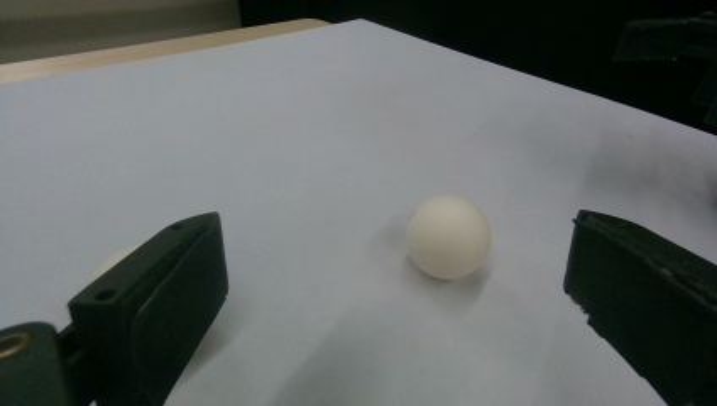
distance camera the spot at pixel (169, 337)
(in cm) 6.7 centimetres or so.
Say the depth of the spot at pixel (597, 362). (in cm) Its depth is about 15.9 centimetres.
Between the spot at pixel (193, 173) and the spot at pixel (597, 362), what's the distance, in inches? Close to 9.2 inches.
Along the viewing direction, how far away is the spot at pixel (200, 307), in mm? 77 millimetres from the camera.
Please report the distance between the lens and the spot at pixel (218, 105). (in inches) Maybe 11.5 inches.
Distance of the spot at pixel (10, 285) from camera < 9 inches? yep
